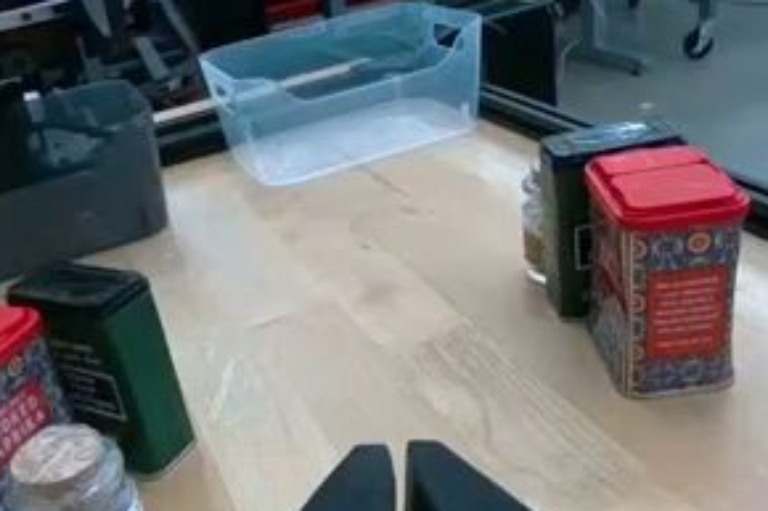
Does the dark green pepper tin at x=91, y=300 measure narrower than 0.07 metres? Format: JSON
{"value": true}
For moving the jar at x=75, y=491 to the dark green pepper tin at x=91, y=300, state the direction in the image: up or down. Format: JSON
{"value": "up"}
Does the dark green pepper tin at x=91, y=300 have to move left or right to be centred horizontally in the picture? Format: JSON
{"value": "right"}
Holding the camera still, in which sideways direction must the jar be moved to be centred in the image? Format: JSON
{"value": "right"}
